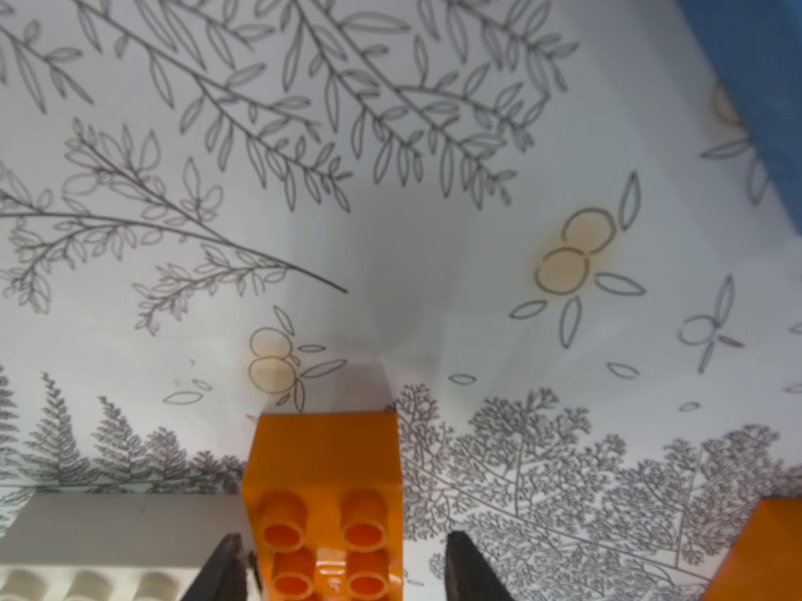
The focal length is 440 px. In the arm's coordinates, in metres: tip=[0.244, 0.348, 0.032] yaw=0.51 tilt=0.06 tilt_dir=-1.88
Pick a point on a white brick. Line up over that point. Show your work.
White brick: at (116, 557)
Spot straight below the gripper: (341, 557)
Gap right in the picture ≈ -0.052 m
Gap up in the picture ≈ -0.007 m
Picture right, in the arm's axes = (cos(yaw), sin(yaw)) = (cos(0.51), sin(0.51)) = (0.873, 0.488)
Picture up, in the arm's axes = (-sin(yaw), cos(yaw)) = (-0.488, 0.873)
Move = gap right * picture right + gap up * picture up = -0.052 * (0.873, 0.488) + (-0.007) * (-0.488, 0.873) = (-0.042, -0.031) m
Target = tip + move = (0.244, 0.348) + (-0.042, -0.031) = (0.202, 0.317) m
Length of the move = sqrt((-0.042)^2 + (-0.031)^2) = 0.052 m
Lined up before the move (within 0.02 m)? 0.052 >= 0.02, so no
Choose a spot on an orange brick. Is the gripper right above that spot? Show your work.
Orange brick: at (325, 521)
Spot straight below the gripper: (341, 557)
Gap right in the picture ≈ -0.003 m
Gap up in the picture ≈ 0.012 m
Picture right, in the arm's axes = (cos(yaw), sin(yaw)) = (cos(0.51), sin(0.51)) = (0.873, 0.488)
Picture up, in the arm's axes = (-sin(yaw), cos(yaw)) = (-0.488, 0.873)
Move = gap right * picture right + gap up * picture up = -0.003 * (0.873, 0.488) + 0.012 * (-0.488, 0.873) = (-0.008, 0.009) m
Target = tip + move = (0.244, 0.348) + (-0.008, 0.009) = (0.236, 0.357) m
Length of the move = sqrt((-0.008)^2 + 0.009^2) = 0.012 m
Lined up (within 0.02 m)? 0.012 < 0.02, so yes
